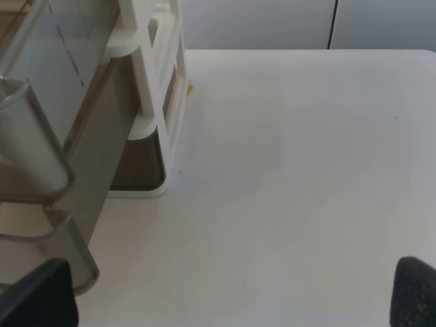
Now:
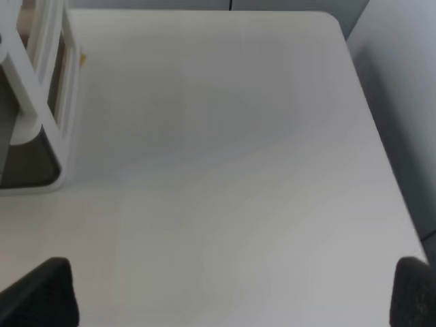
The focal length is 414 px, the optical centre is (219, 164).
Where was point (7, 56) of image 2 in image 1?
[139, 48]
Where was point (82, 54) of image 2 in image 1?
[189, 85]
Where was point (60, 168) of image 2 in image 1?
[165, 175]
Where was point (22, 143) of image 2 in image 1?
[138, 139]
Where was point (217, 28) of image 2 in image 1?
[318, 64]
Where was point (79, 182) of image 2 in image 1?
[181, 191]
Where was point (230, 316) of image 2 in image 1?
out of view
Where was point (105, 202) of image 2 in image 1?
[204, 211]
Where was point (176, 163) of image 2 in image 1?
[275, 180]
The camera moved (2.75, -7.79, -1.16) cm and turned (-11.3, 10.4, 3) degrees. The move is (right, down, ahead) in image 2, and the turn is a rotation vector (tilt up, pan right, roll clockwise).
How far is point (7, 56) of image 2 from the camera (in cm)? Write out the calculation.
In image 1: (139, 48)
Lens distortion: small
With the camera's turn undone = (139, 48) rotated by (11.3, -10.4, -3) degrees = (37, -49)
Disparity in y = -49 - 56 = -105 px
Pixels from centre = -49 - 164 = -213 px
Depth = (focal length · move down - pixels from centre · move ahead) / disparity = (414 · (-7.79) - (-213) · (-1.16)) / (-105) = (-3225.06 - 247.08) / (-105) = -3472.14 / (-105) = 33.1 cm
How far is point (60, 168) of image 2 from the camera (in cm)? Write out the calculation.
In image 1: (165, 175)
Lens distortion: small
With the camera's turn undone = (165, 175) rotated by (11.3, -10.4, -3) degrees = (83, 96)
Disparity in y = 96 - 168 = -72 px
Pixels from centre = 96 - 164 = -68 px
Depth = (focal length · move down - pixels from centre · move ahead) / disparity = (414 · (-7.79) - (-68) · (-1.16)) / (-72) = (-3225.06 - 78.88) / (-72) = -3303.94 / (-72) = 45.9 cm
